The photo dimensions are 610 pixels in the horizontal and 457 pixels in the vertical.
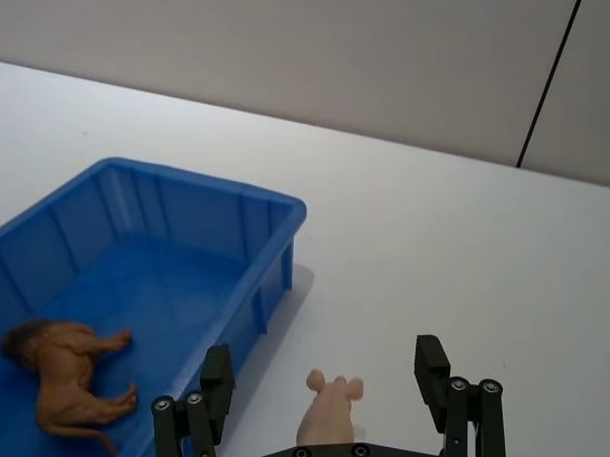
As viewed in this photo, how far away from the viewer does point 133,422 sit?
25.2 cm

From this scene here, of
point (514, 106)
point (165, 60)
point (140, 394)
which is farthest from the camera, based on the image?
point (165, 60)

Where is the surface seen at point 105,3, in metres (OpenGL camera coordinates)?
(-0.269, 0.303, -0.601)

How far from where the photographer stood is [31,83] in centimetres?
66.2

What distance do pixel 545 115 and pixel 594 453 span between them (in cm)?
34.8

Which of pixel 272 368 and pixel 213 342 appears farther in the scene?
pixel 272 368

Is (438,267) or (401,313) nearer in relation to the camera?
(401,313)

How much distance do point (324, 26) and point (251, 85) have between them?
5.12 inches

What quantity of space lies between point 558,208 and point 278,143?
315 mm

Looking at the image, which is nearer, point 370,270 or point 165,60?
point 370,270

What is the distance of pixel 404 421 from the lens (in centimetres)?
26.0

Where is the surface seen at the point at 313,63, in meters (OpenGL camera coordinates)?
(0.010, 0.201, -0.539)

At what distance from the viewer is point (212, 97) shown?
62.4 cm

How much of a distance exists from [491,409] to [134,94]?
63.9 cm

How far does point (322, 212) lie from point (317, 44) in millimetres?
224

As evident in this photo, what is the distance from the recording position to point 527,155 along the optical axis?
1.642ft

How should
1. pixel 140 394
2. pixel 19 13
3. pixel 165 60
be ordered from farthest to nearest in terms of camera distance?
1. pixel 19 13
2. pixel 165 60
3. pixel 140 394

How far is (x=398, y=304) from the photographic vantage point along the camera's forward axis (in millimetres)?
335

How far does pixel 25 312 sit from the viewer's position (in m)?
0.31

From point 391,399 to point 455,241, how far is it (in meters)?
0.18

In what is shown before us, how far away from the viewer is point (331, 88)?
55.0 centimetres

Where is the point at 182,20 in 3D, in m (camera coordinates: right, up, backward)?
(-0.157, 0.268, -0.573)

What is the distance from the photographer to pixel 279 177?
47.8cm
